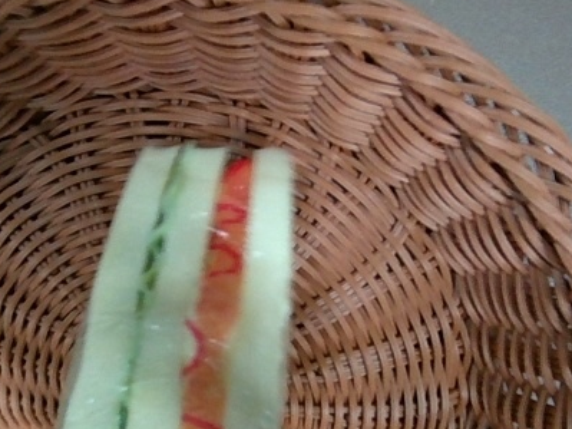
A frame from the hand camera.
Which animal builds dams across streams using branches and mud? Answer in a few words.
The beaver
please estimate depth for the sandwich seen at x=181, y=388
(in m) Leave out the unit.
0.118
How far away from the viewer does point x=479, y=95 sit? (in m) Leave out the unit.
0.148
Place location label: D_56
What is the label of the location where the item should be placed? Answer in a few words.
D_56
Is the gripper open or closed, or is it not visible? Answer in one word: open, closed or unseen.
Unseen
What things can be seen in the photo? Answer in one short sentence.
A wrapped sandwich and a brown wicker basket on a grey surface.
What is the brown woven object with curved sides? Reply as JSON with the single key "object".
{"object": "basket"}
